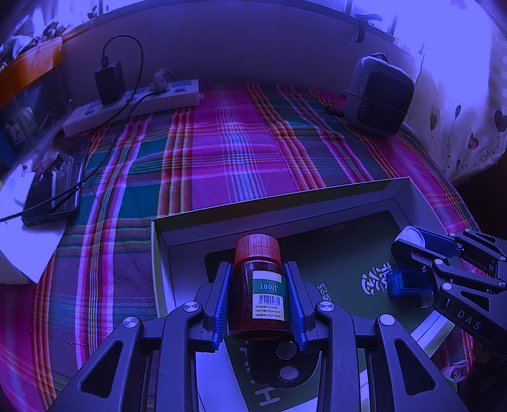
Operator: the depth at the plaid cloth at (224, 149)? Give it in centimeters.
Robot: 21.3 cm.
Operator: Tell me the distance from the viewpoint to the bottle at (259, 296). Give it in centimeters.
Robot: 8.7 cm.
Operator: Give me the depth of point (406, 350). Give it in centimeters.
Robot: 4.2 cm.
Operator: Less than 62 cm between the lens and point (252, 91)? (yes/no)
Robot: Yes.
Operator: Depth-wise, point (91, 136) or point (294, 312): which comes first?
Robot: Point (294, 312).
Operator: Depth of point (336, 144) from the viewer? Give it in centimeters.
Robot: 25.4 cm.
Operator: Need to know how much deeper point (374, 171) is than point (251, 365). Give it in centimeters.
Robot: 14.3 cm.
